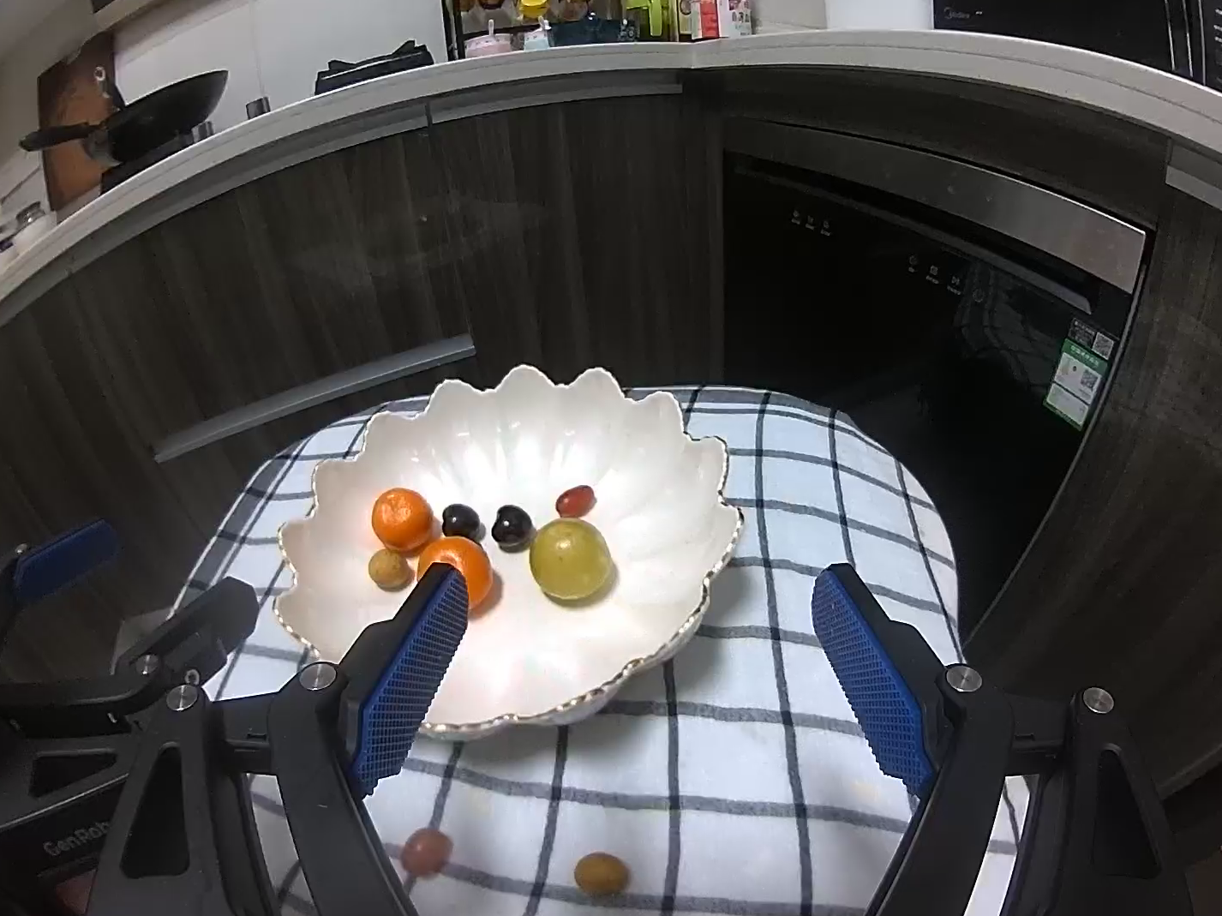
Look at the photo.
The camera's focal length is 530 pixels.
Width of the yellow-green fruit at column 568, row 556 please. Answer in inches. Just about 1.8 in.
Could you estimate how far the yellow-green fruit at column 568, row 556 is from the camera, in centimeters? The depth is 28.9 cm.
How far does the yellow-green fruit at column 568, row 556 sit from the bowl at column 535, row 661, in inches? About 2.5 in, straight-line.
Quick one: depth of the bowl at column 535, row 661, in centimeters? 27.2 cm or so.
